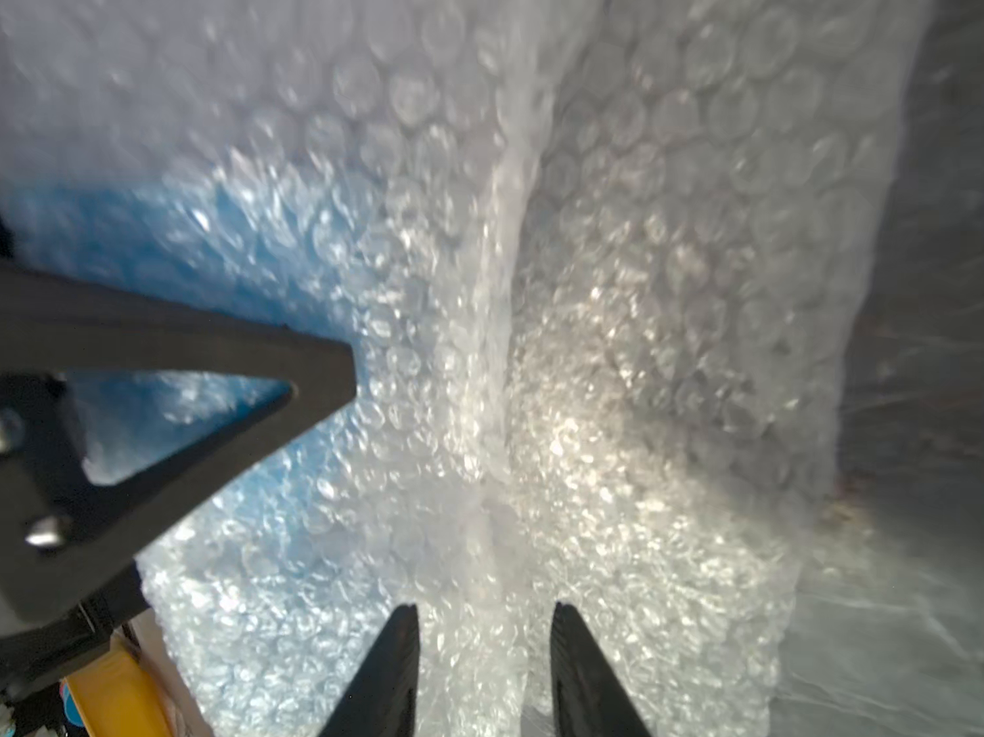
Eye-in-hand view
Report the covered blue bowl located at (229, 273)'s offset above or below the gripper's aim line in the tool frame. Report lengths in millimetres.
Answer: Up: 65 mm.
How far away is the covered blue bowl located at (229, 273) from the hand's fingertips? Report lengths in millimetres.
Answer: Around 91 mm.
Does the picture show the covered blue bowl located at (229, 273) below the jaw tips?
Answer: No.
